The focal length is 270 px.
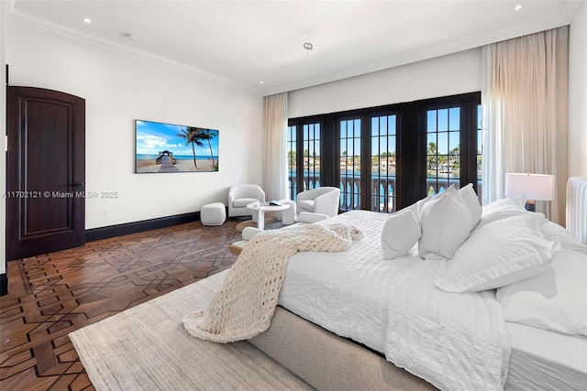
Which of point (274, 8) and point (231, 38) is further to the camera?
point (231, 38)

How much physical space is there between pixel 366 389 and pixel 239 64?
17.7 feet

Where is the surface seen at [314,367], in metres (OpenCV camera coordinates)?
(0.10, 0.87, 1.36)

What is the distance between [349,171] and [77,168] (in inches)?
188

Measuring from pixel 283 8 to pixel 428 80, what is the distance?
2.86 m

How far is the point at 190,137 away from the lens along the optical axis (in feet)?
17.9

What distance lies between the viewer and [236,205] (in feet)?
19.2

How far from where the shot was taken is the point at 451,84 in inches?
176

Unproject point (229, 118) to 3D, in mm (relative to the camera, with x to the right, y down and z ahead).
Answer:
(-1483, -1792, 6254)

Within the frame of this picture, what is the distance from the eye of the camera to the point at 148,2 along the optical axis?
3229 mm

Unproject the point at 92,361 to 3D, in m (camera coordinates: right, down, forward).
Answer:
(-1.21, 1.00, 1.62)

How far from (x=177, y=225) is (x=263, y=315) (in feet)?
14.3

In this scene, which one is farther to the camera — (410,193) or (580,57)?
(410,193)

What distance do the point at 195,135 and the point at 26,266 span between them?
335 cm

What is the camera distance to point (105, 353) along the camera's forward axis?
1681mm

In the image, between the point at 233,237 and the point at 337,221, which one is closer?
the point at 337,221

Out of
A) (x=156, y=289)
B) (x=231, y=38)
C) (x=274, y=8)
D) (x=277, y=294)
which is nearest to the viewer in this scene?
(x=277, y=294)

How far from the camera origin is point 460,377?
983 mm

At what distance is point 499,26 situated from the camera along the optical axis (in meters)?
3.74

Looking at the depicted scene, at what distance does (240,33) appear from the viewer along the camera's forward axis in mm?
3943

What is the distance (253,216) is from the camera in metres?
5.35

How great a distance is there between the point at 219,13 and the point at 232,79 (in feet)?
8.58

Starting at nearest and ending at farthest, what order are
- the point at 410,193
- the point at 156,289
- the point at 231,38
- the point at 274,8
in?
the point at 156,289, the point at 274,8, the point at 231,38, the point at 410,193
